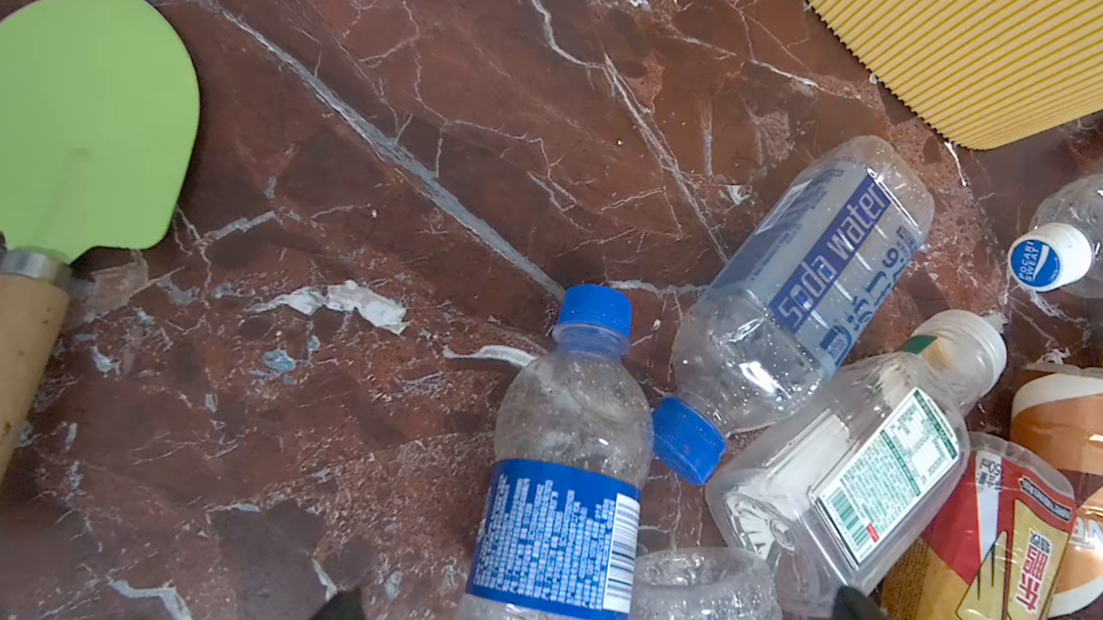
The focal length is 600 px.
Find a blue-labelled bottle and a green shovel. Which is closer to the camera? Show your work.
Blue-labelled bottle: at (548, 540), depth ≈ 19.1 cm
Green shovel: at (63, 124), depth ≈ 21.4 cm
Depths: 19.1 < 21.4
Closer: blue-labelled bottle
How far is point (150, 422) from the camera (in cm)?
21.4
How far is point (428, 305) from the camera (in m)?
0.251
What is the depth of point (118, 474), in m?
0.208
